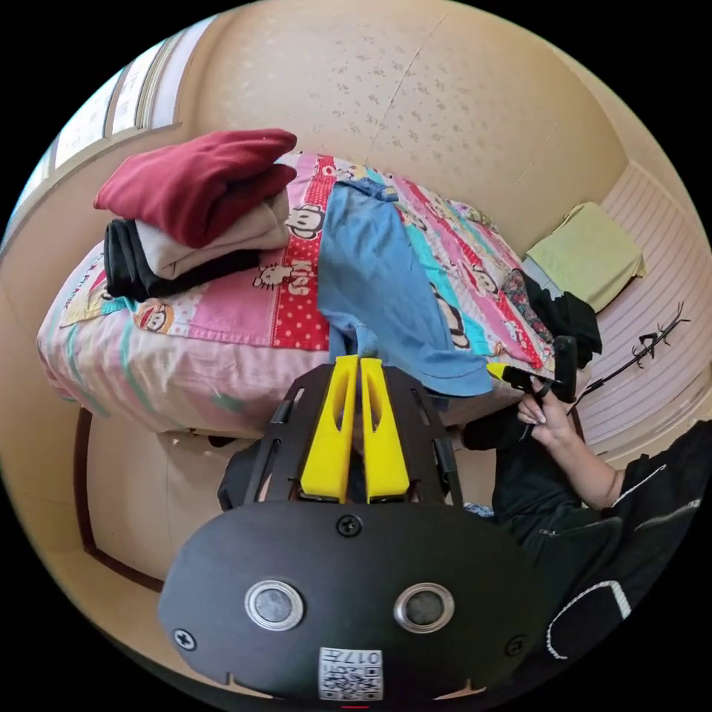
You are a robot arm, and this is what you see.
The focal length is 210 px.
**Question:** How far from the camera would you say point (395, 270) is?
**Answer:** 47.2 centimetres

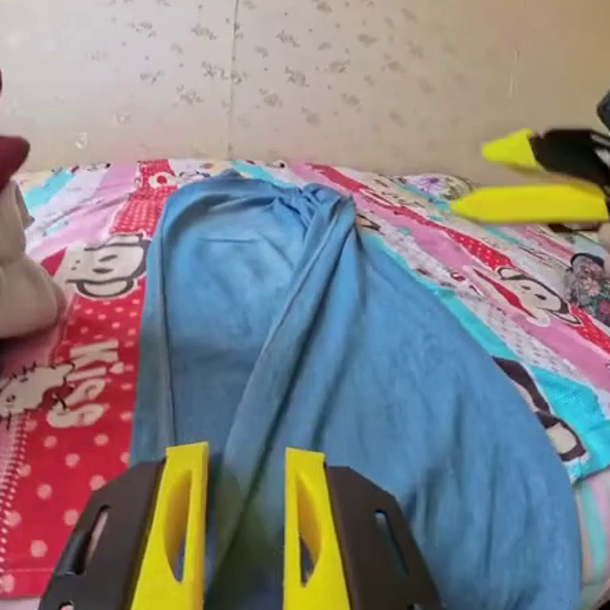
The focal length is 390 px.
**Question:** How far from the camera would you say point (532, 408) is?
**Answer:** 30.8 centimetres

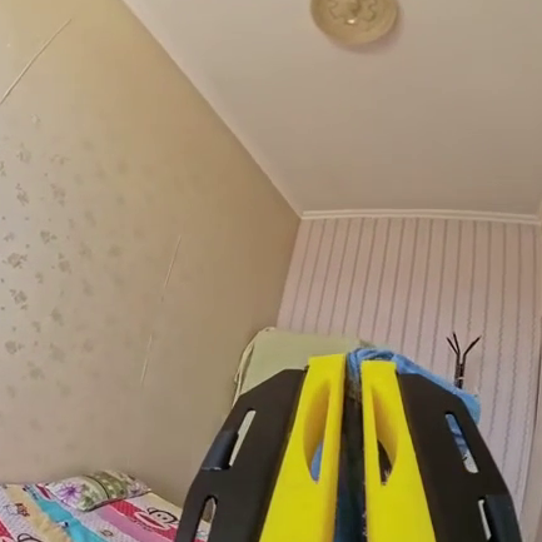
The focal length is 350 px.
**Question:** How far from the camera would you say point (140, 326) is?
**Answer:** 209.1 centimetres

